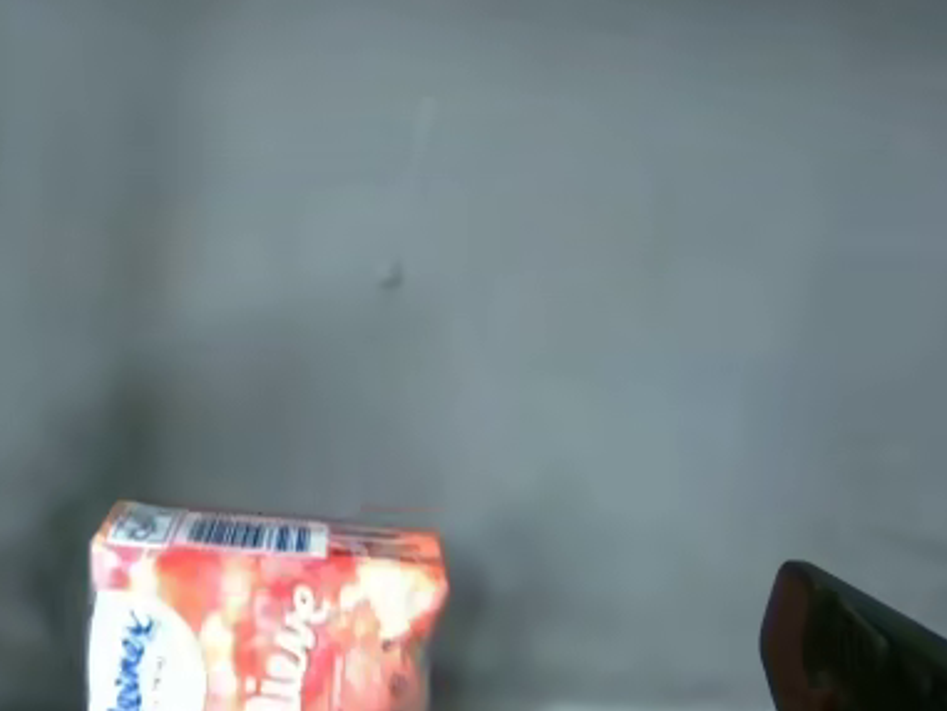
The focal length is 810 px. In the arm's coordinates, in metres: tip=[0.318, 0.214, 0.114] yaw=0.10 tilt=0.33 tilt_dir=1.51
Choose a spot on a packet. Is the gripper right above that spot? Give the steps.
Packet: pixel (264, 612)
Where the gripper would land: (335, 417)
Gap right in the image ≈ -0.014 m
Gap up in the image ≈ -0.032 m
Image right, in the arm's axes = (cos(yaw), sin(yaw)) = (cos(0.10), sin(0.10)) = (0.995, 0.100)
Image up, in the arm's axes = (-sin(yaw), cos(yaw)) = (-0.100, 0.995)
Move = gap right × image right + gap up × image up = -0.014 × (0.995, 0.100) + (-0.032) × (-0.100, 0.995) = (-0.011, -0.033) m
Target = tip + move = (0.318, 0.214) + (-0.011, -0.033) = (0.307, 0.181) m
Distance to move = √((-0.011)² + (-0.033)²) = 0.035 m
Lined up (within 0.02 m)? 0.035 ≥ 0.02, so no
